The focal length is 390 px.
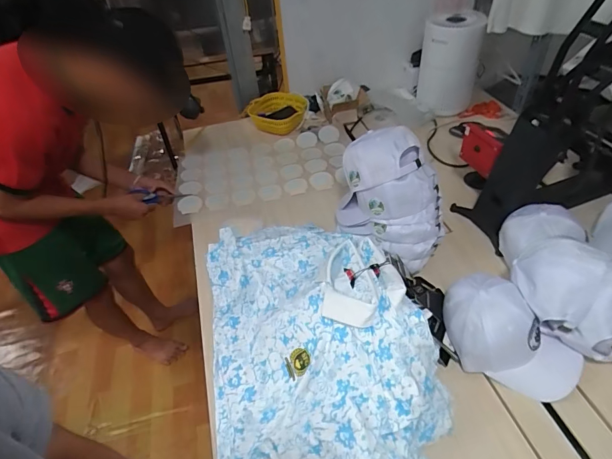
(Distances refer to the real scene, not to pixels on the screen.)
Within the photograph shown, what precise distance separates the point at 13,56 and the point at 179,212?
527mm

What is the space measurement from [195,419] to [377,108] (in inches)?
51.97

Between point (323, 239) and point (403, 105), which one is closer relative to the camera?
point (323, 239)

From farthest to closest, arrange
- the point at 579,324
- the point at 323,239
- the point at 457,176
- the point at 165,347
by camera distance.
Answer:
the point at 165,347 > the point at 457,176 > the point at 323,239 > the point at 579,324

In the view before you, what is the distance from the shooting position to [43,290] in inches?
43.40

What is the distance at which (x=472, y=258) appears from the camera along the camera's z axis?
1002 mm

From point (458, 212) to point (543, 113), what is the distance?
31.0cm

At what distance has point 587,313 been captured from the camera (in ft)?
2.20

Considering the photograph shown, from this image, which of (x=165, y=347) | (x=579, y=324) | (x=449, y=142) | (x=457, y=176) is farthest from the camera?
(x=165, y=347)

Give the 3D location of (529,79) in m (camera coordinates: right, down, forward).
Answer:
(0.757, -0.507, 1.316)

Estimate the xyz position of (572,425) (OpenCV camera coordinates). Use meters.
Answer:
(0.457, 0.336, 0.668)

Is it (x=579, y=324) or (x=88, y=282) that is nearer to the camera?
(x=579, y=324)

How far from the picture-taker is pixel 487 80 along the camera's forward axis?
1.62m

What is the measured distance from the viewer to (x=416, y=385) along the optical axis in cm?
63.0

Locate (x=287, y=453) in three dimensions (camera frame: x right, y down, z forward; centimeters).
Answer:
(-2.8, 33.4, 58.0)

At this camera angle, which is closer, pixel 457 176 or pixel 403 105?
pixel 457 176

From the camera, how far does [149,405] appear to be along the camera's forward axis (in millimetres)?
1491

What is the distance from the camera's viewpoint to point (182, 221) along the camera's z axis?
110.3 cm

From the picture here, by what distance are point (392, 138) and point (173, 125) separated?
2.25 metres

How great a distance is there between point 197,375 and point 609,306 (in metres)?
1.35

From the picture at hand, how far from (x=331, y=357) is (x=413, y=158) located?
1.459ft

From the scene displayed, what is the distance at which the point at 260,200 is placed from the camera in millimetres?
1133

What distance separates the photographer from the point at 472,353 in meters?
0.71
